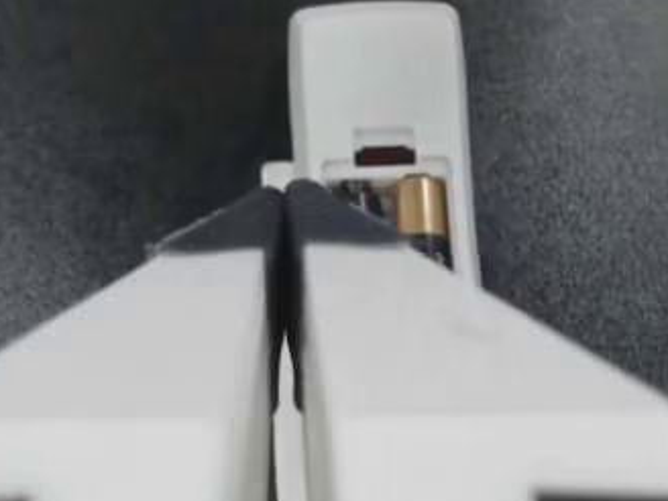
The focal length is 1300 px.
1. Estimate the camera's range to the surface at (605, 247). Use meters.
about 0.349 meters
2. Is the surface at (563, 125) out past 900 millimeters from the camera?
no
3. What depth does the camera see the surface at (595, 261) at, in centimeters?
about 34.7 centimeters
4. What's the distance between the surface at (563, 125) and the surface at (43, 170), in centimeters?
about 14.4 centimeters
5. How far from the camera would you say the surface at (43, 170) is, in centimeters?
about 35.5 centimeters
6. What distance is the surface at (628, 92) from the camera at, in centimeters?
about 36.7 centimeters
